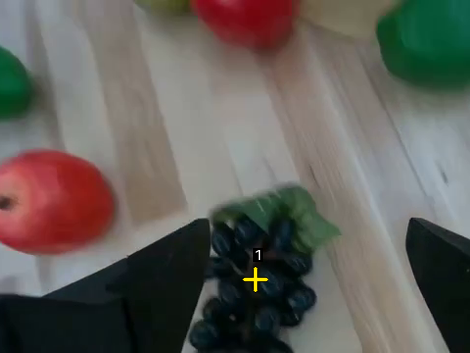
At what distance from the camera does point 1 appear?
around 18.9 cm
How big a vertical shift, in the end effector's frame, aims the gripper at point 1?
6.7 cm down
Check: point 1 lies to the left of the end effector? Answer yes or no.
yes
